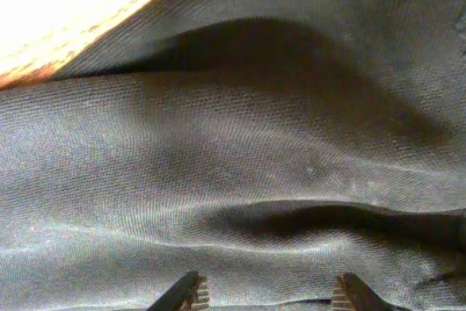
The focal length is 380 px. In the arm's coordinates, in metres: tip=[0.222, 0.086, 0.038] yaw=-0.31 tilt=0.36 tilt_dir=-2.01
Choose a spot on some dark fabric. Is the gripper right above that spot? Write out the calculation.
Dark fabric: pixel (299, 132)
Where the gripper would land: (274, 195)
Gap right in the picture ~ 0.006 m
Gap up in the picture ~ 0.023 m
Picture right, in the arm's axes = (cos(yaw), sin(yaw)) = (cos(-0.31), sin(-0.31)) = (0.952, -0.305)
Picture up, in the arm's axes = (-sin(yaw), cos(yaw)) = (0.305, 0.952)
Move = gap right * picture right + gap up * picture up = 0.006 * (0.952, -0.305) + 0.023 * (0.305, 0.952) = (0.013, 0.020) m
Goal = tip + move = (0.222, 0.086) + (0.013, 0.020) = (0.235, 0.106) m
Distance to move = sqrt(0.013**2 + 0.020**2) = 0.024 m
Lined up (within 0.02 m)? 0.024 >= 0.02, so no
